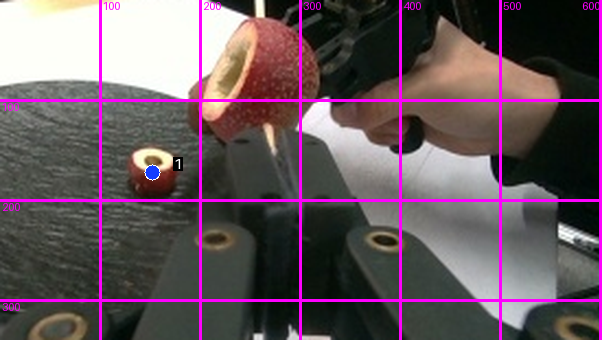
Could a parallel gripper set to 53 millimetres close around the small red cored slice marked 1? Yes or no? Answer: Yes.
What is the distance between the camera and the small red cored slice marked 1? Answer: 266 millimetres.
